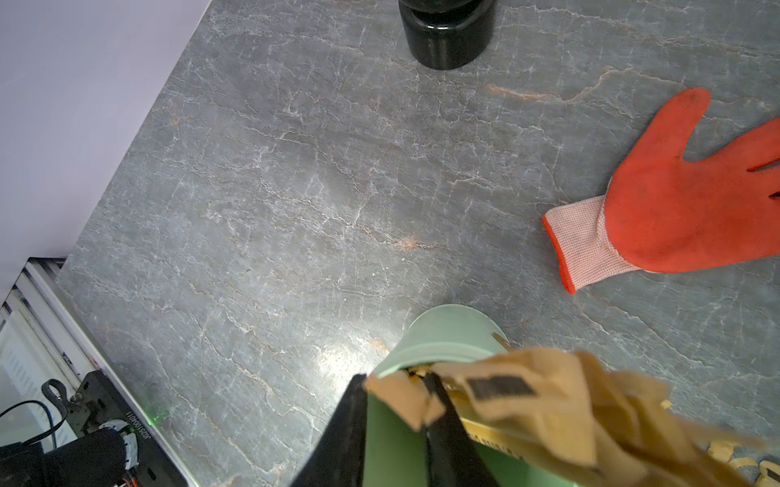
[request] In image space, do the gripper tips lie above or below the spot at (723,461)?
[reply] above
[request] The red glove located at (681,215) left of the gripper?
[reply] no
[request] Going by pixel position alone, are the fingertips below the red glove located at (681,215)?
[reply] yes
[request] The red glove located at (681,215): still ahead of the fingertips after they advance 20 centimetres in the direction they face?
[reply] no
